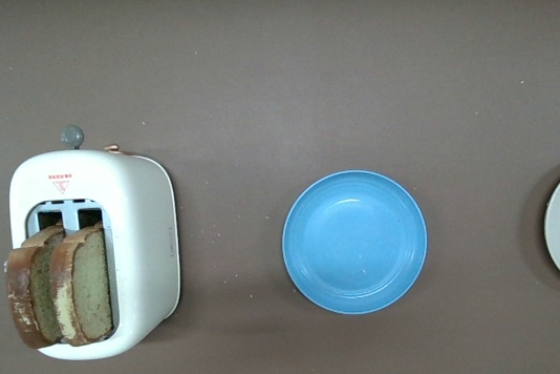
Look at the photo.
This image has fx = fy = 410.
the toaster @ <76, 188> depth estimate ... 41.2 cm
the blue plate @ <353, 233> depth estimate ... 57.3 cm
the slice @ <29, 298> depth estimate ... 35.5 cm
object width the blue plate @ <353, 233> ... 19.8 cm
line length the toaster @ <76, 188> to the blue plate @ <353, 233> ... 35.1 cm
